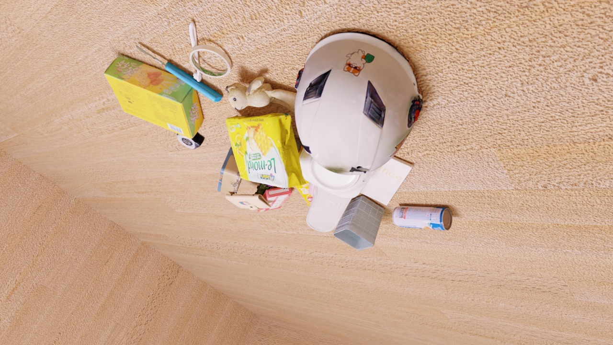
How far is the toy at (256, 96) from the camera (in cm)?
90.8
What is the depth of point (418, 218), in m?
1.038
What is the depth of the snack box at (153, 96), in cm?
108.7
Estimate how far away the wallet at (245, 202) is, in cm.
128.3
